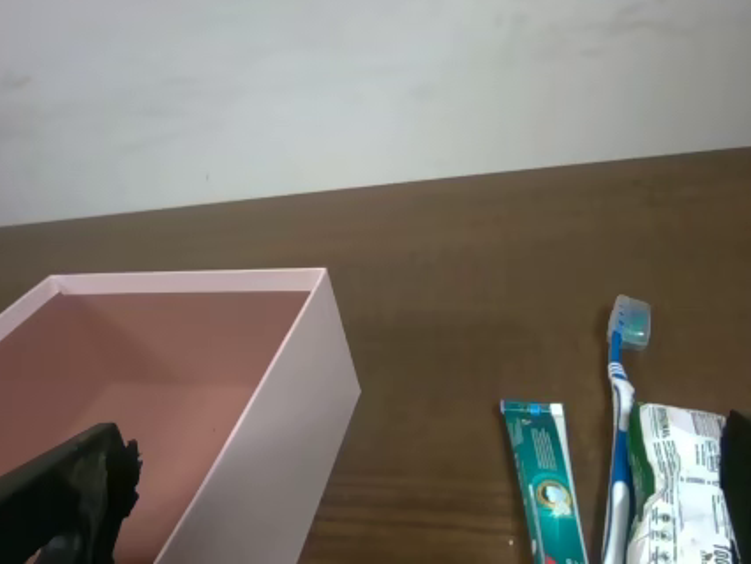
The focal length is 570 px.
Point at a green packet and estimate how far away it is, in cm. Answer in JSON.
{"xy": [535, 420], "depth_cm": 30.2}
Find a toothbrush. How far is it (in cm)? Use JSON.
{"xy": [628, 326], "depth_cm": 34.9}
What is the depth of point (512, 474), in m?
0.285
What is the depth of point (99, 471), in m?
0.085
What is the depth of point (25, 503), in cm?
7.0
